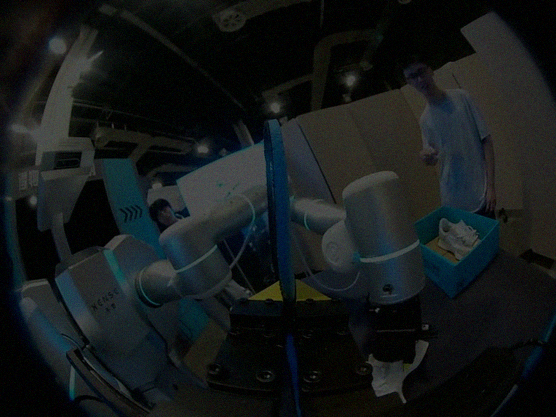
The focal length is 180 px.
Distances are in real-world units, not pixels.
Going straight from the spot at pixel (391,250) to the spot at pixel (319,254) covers 2.0 m.
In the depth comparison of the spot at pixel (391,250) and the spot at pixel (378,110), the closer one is the spot at pixel (391,250).
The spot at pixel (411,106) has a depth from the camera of 1.6 m.
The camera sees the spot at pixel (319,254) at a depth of 2.2 m.
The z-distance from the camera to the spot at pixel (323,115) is 1.8 m.
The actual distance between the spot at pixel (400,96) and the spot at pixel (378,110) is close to 0.4 m.
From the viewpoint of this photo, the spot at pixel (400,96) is 1.7 m away.
